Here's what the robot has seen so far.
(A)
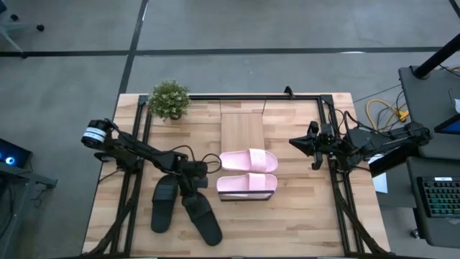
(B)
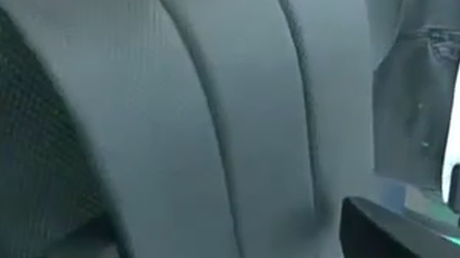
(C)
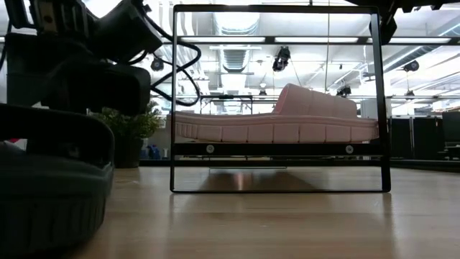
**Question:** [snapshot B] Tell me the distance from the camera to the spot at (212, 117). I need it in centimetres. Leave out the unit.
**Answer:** 9.2

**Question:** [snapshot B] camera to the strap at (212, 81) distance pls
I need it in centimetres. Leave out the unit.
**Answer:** 8.9

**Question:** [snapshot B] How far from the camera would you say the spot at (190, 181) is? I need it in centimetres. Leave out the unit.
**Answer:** 9.0

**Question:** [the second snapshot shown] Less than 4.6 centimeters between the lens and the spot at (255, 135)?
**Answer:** No

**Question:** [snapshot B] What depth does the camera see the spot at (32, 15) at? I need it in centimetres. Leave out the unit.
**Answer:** 7.6

